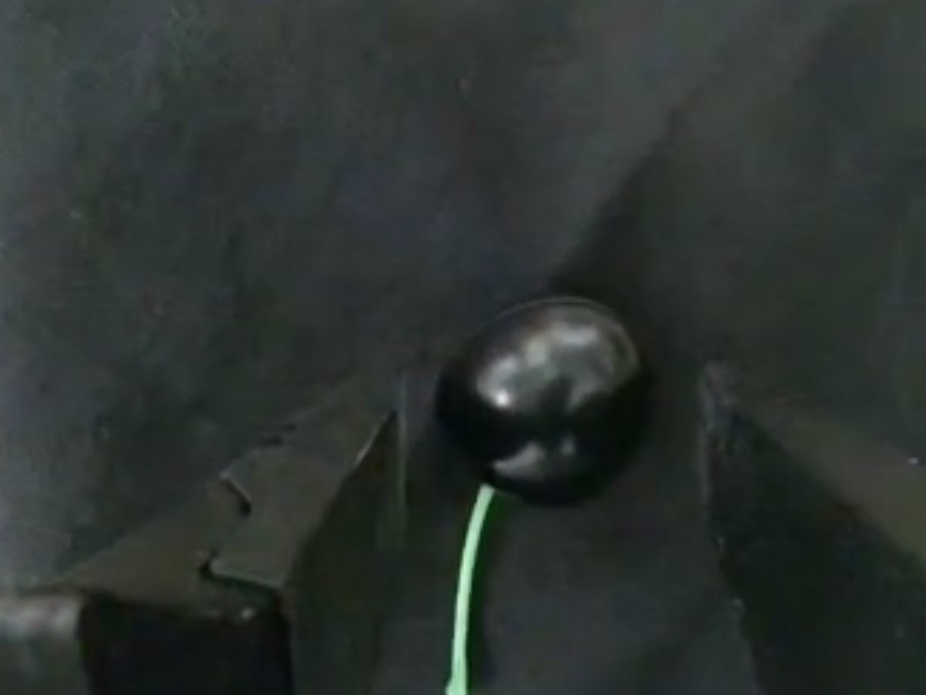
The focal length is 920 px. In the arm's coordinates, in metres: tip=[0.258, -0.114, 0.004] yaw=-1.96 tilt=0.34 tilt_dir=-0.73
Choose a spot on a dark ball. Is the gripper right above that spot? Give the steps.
Dark ball: at (543, 382)
Going straight down, the gripper lands at: (567, 412)
Gap right in the picture: about -0.004 m
Gap up in the picture: about 0.005 m
Picture right, in the arm's axes = (cos(yaw), sin(yaw)) = (cos(-1.96), sin(-1.96)) = (-0.379, -0.925)
Picture up, in the arm's axes = (-sin(yaw), cos(yaw)) = (0.925, -0.379)
Move = gap right * picture right + gap up * picture up = -0.004 * (-0.379, -0.925) + 0.005 * (0.925, -0.379) = (0.006, 0.002) m
Target = tip + move = (0.258, -0.114) + (0.006, 0.002) = (0.264, -0.112) m
Distance to move = sqrt(0.006^2 + 0.002^2) = 0.006 m
Lined up (within 0.02 m)? 0.006 < 0.02, so yes
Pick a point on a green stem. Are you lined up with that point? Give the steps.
Green stem: at (461, 668)
Going straight down, the gripper lands at: (567, 412)
Gap right in the picture: about -0.013 m
Gap up in the picture: about -0.035 m
Picture right, in the arm's axes = (cos(yaw), sin(yaw)) = (cos(-1.96), sin(-1.96)) = (-0.379, -0.925)
Picture up, in the arm's axes = (-sin(yaw), cos(yaw)) = (0.925, -0.379)
Move = gap right * picture right + gap up * picture up = -0.013 * (-0.379, -0.925) + (-0.035) * (0.925, -0.379) = (-0.027, 0.025) m
Target = tip + move = (0.258, -0.114) + (-0.027, 0.025) = (0.231, -0.089) m
Distance to move = sqrt((-0.027)^2 + 0.025^2) = 0.037 m
Lined up (within 0.02 m)? 0.037 >= 0.02, so no
